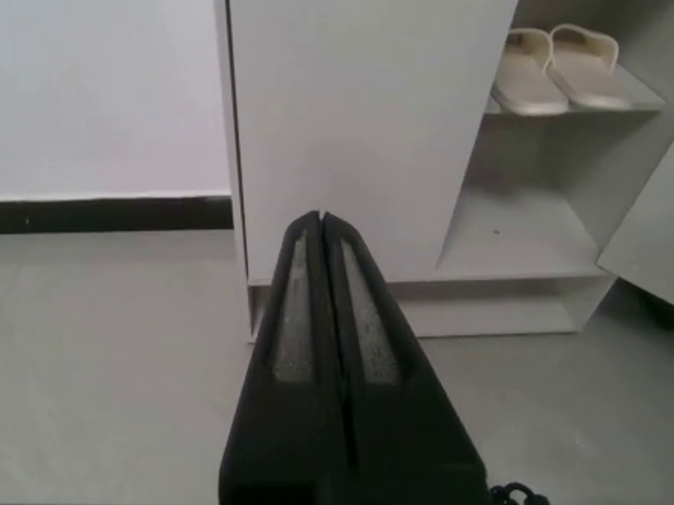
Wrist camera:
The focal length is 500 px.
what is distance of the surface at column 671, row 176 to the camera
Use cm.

Roughly 66 centimetres

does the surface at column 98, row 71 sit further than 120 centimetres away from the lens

No

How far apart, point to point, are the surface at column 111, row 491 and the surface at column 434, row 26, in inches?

Roughly 27 inches

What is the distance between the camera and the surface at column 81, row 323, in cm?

Roughly 80 centimetres

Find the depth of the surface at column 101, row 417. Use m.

Roughly 0.70 metres

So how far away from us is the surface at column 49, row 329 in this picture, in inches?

Roughly 31 inches

